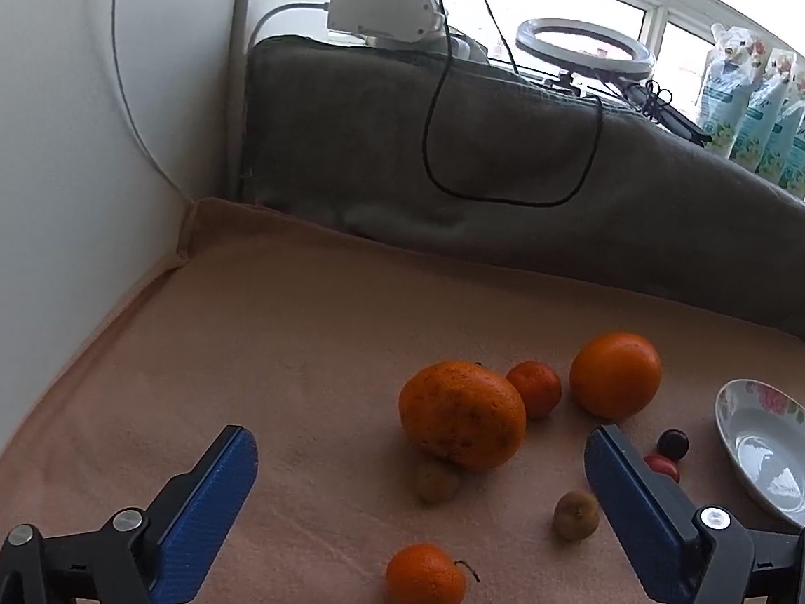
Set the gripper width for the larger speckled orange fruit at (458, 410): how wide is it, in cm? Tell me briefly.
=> The width across the larger speckled orange fruit at (458, 410) works out to 7.1 centimeters.
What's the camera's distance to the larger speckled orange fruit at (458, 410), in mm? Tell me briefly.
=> The larger speckled orange fruit at (458, 410) has a depth from the camera of 212 millimeters.
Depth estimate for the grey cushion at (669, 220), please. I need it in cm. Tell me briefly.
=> In this image, the depth of the grey cushion at (669, 220) is roughly 37.8 centimeters.
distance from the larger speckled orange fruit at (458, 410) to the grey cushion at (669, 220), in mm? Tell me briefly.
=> Straight-line distance, the larger speckled orange fruit at (458, 410) to the grey cushion at (669, 220): 317 millimeters.
